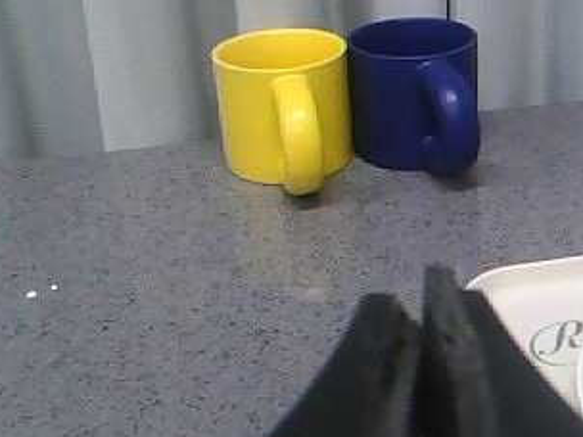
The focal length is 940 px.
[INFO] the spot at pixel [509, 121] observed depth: 0.681 meters
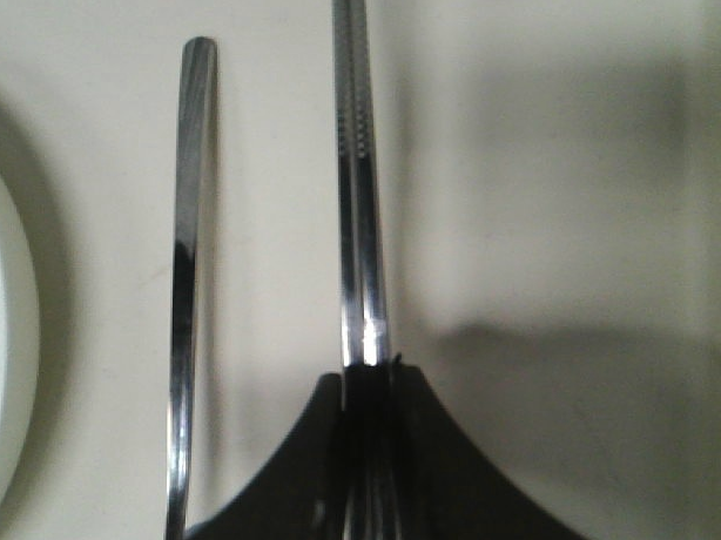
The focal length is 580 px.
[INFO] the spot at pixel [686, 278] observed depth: 0.125 meters
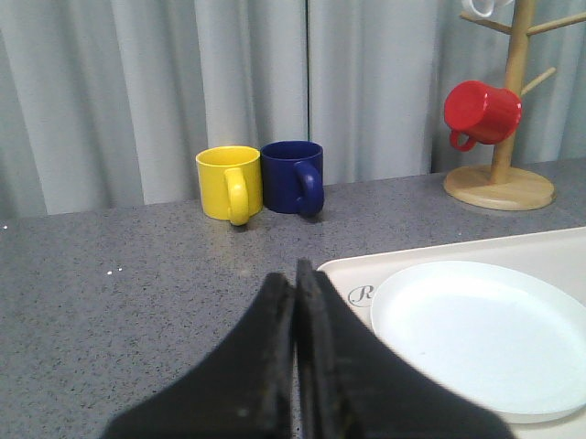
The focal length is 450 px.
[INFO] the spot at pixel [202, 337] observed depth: 0.405 meters
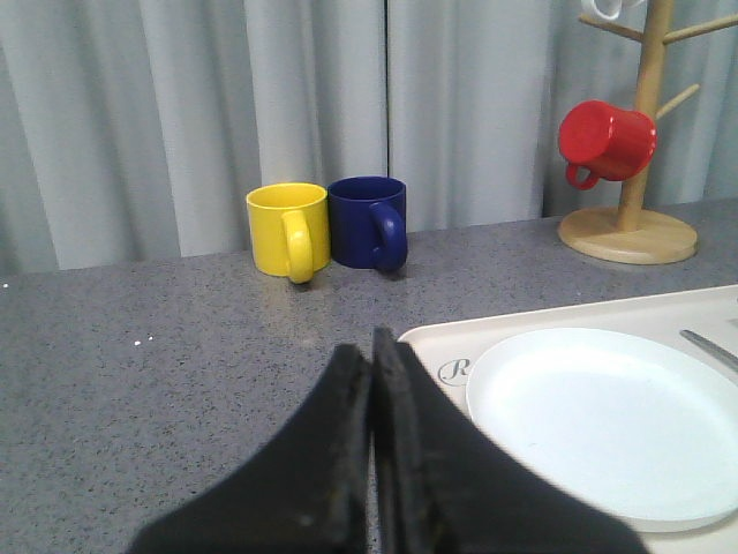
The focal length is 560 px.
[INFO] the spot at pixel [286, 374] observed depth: 0.457 meters
